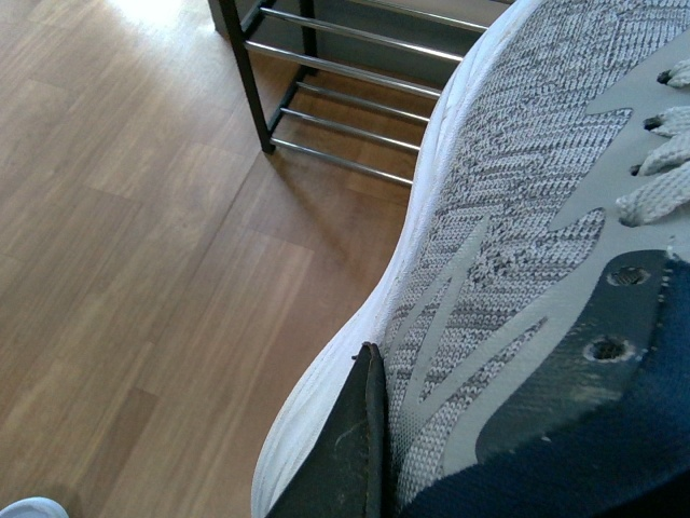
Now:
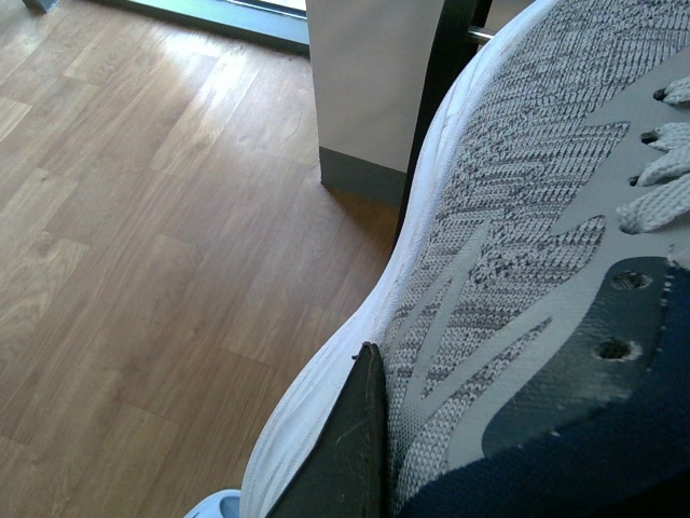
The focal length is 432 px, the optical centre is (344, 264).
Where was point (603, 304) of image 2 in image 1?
on the gripper
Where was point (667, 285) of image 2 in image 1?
on the gripper
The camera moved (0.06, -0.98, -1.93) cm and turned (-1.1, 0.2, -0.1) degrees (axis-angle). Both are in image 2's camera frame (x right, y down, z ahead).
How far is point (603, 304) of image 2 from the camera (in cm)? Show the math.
Same point in image 1: it moves with the camera, so can't triangulate
Estimated depth ≈ 6.4 cm
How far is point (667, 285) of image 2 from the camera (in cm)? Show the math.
Same point in image 1: it moves with the camera, so can't triangulate
Estimated depth ≈ 6.0 cm
